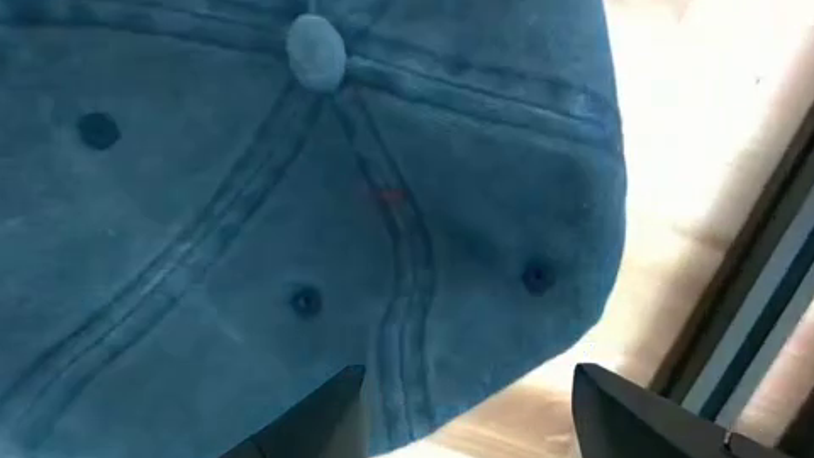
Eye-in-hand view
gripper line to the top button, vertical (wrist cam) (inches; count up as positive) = 3
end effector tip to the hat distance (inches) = 3
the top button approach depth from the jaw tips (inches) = 2
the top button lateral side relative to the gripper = left
